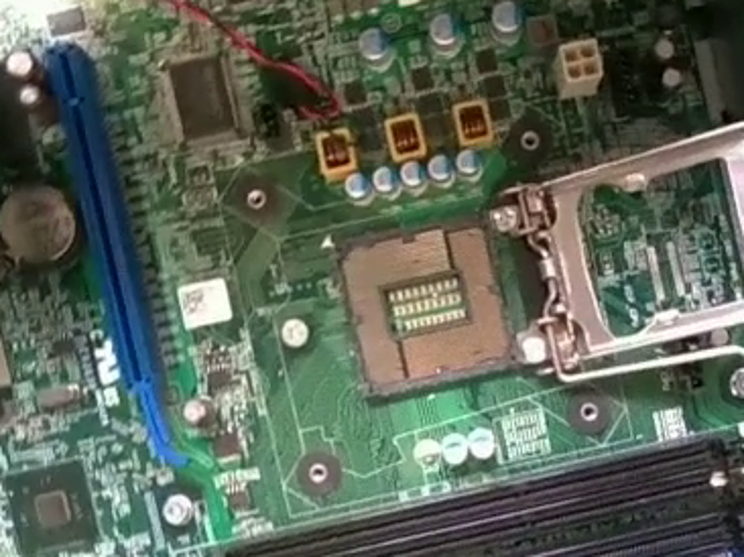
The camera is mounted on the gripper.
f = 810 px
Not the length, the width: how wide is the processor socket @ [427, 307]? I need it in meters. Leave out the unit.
0.040
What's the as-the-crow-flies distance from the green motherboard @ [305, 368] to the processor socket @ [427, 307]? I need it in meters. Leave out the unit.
0.037
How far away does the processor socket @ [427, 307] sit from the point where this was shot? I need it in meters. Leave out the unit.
0.217
